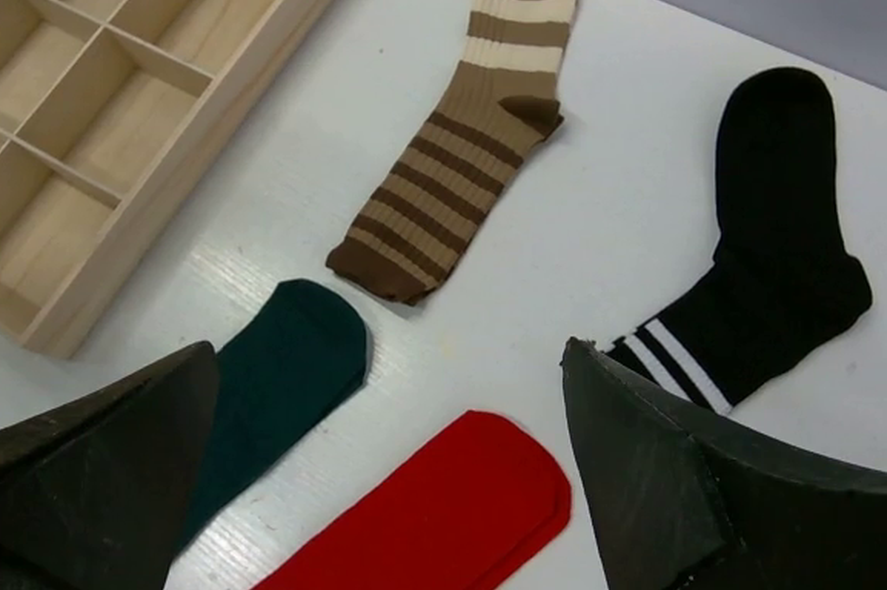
**The dark sock seen at [783, 289] should sit in the middle of the final image. Adding canvas is not allowed, only trimming: which side, left or right?**
Left.

**If the photo were rotated a quarter turn counterclockwise, would the teal sock seen at [297, 361] end up nearer the top or bottom?**
Bottom.

**A horizontal scan of the image sees the teal sock seen at [297, 361] before the dark sock seen at [783, 289]. At which edge, left or right, does the scan finish?**
Right.

